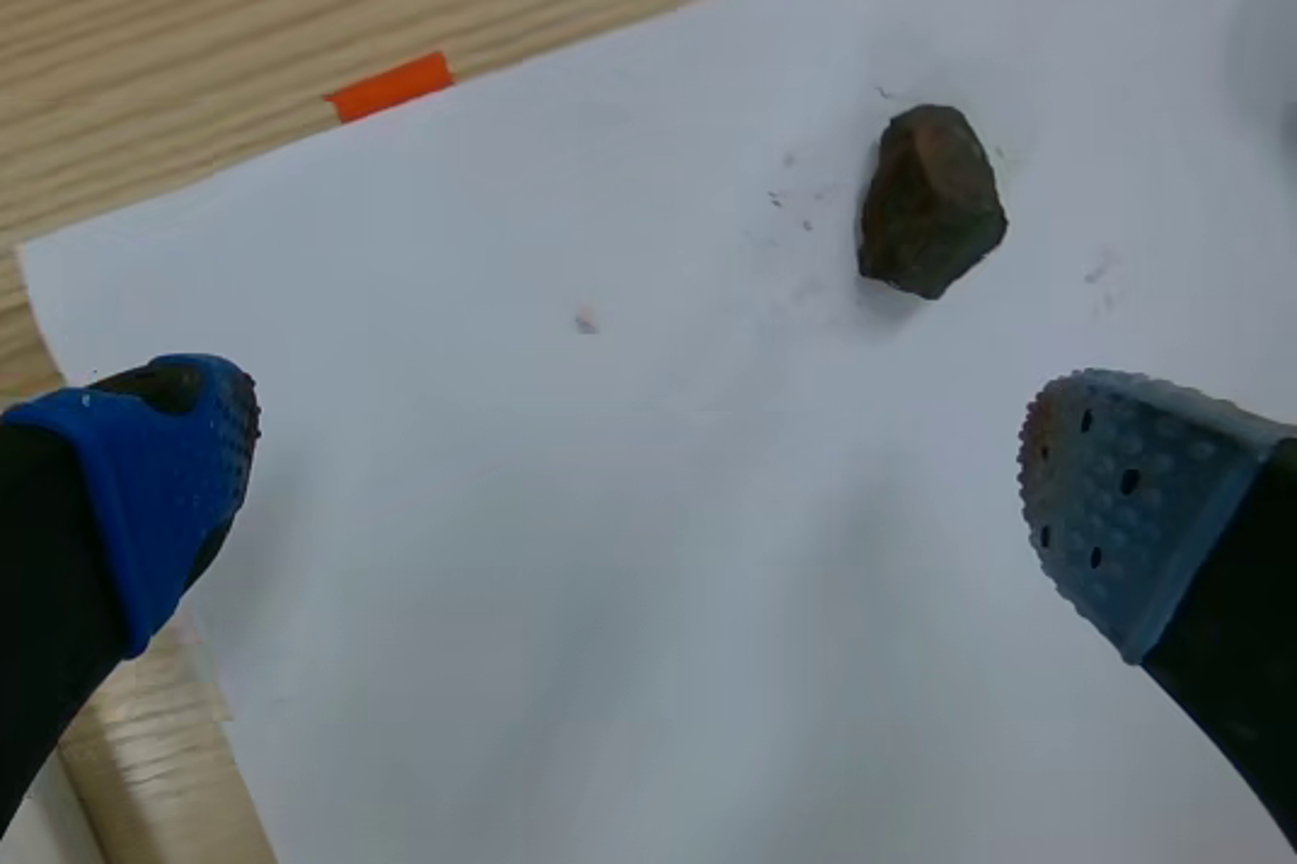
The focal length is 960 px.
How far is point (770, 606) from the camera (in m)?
0.177
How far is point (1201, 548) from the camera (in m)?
0.085
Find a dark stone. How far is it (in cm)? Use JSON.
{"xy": [935, 221], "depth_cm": 14.4}
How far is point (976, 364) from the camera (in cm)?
16.7
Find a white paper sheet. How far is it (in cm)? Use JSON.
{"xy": [654, 632], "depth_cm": 17.9}
